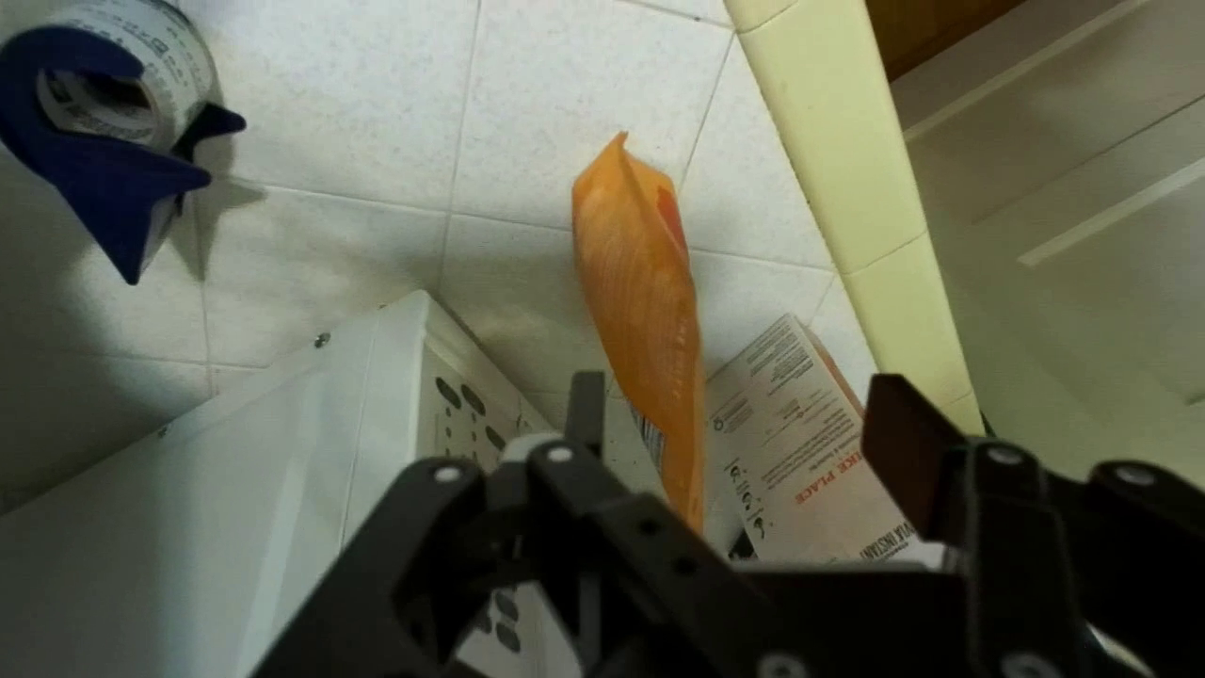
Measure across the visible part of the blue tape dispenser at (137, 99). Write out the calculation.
Physical size ≈ 7.4 cm
Edge pixels: (47, 182), (202, 41)
Apparent size = sqrt((202 - 47)^2 + (182 - 41)^2) = 210 px
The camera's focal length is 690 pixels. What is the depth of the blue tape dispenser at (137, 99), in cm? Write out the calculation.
Distance = focal length * physical size / apparent size = 690 * 7.4 / 210 = 24.3 cm
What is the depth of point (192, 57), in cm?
25.4
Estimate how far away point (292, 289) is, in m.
0.338
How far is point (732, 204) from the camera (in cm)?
35.0
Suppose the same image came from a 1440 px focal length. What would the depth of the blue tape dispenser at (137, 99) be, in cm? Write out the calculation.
Distance = focal length * physical size / apparent size = 1440 * 7.4 / 210 = 50.7 cm
